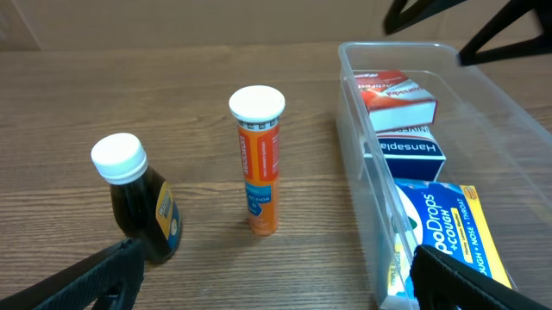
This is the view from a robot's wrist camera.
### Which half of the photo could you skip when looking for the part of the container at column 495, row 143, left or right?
left

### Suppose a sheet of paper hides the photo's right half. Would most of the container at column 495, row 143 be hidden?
yes

